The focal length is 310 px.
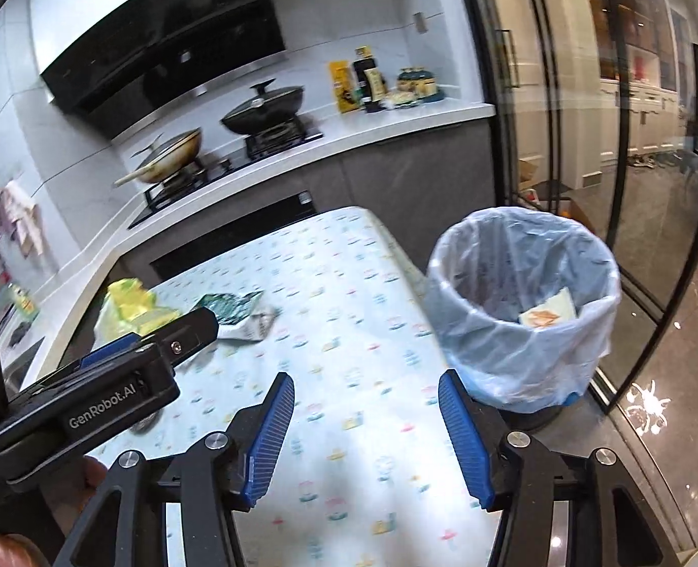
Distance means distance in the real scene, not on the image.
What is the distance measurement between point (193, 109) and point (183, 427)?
1.35m

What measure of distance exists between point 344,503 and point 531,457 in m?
0.20

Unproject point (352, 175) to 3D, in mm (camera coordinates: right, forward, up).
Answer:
(7, 909, 325)

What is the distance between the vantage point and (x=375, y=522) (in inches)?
7.24

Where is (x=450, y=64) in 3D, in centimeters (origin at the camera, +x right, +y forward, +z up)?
(34.8, 89.2, 79.7)

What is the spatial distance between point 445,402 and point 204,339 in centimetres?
11.5

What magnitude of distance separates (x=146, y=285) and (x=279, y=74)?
39.73 inches

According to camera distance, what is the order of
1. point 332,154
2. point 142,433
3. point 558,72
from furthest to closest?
point 332,154
point 558,72
point 142,433

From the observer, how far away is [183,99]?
1053 mm

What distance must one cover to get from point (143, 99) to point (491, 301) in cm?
151.1

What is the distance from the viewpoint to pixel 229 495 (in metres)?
0.06

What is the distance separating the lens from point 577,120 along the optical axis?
560 millimetres

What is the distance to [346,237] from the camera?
502 mm

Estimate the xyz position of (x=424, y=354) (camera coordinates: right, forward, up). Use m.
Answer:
(0.072, 0.291, -0.067)

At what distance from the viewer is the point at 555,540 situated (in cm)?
50.6

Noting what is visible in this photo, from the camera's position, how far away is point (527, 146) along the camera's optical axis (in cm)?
84.3

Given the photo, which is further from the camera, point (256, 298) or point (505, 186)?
point (505, 186)

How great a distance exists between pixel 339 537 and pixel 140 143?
5.277 ft

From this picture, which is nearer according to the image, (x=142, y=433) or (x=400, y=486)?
(x=400, y=486)

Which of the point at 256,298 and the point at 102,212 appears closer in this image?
the point at 256,298

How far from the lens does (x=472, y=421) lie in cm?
8.3

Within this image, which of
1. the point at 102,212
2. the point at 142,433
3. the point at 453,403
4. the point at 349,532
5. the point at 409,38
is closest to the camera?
the point at 453,403

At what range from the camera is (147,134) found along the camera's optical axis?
3.672 ft
